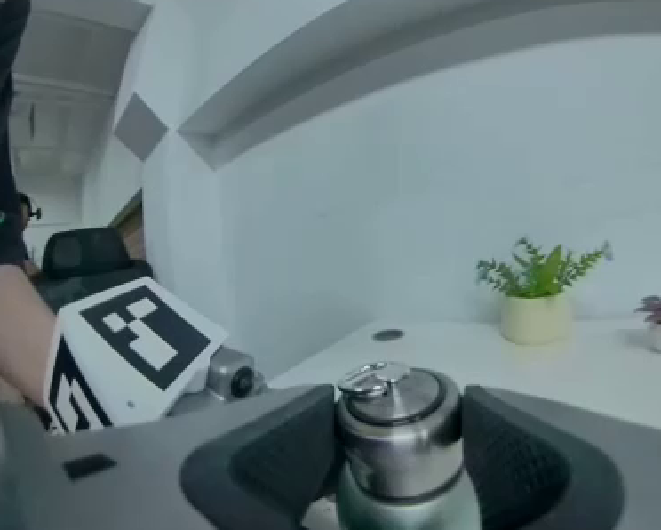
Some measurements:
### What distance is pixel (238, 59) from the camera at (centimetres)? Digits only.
67

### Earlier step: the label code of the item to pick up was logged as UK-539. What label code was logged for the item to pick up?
UK-539

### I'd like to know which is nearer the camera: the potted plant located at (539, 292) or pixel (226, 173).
potted plant located at (539, 292)

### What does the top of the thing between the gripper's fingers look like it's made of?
It looks like it's made of shiny, silvery metal.

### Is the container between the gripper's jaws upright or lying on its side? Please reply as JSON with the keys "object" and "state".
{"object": "container", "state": "upright"}

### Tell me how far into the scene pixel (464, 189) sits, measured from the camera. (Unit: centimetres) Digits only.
49

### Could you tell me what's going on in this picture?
A gripper's dark jaws are around a metal-topped bottle near a white table with potted plants, while a person's arm and a white block with black-and-white markers are visible on the left.

